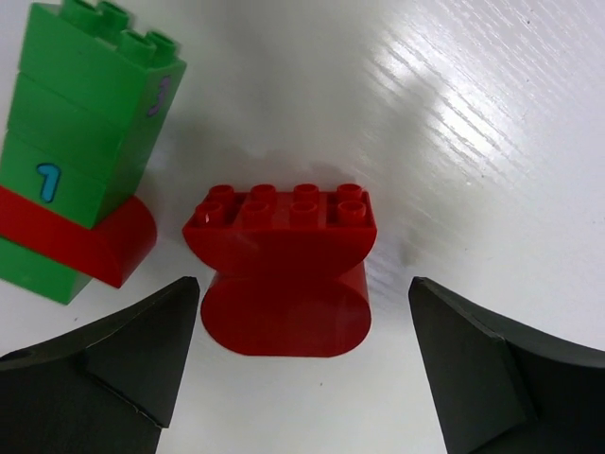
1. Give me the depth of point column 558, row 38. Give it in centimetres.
It's about 11.6cm away.
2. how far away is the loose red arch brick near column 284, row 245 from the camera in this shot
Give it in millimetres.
About 121mm.
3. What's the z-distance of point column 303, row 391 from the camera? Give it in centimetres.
About 20.0cm.
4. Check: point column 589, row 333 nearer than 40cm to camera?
Yep.
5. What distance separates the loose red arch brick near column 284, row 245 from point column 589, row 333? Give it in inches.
Approximately 6.1in.
